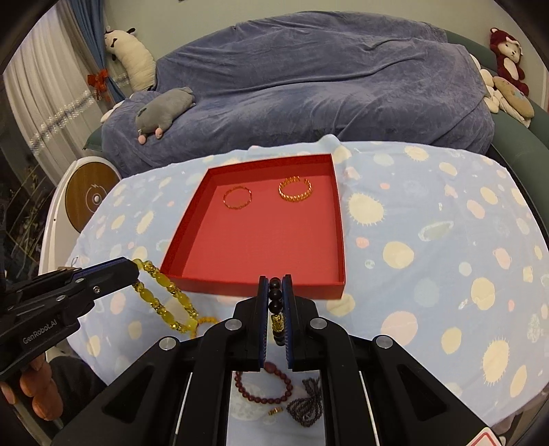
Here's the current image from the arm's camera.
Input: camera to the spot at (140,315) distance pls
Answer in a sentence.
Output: The spot at (140,315) is at a depth of 278 mm.
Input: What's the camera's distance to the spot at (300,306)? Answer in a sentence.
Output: Along the camera's viewing axis, the spot at (300,306) is 94 mm out.
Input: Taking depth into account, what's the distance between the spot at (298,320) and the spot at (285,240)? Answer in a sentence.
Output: Going straight from the spot at (298,320) to the spot at (285,240) covers 231 mm.
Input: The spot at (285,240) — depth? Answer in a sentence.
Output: The image puts the spot at (285,240) at a depth of 313 mm.
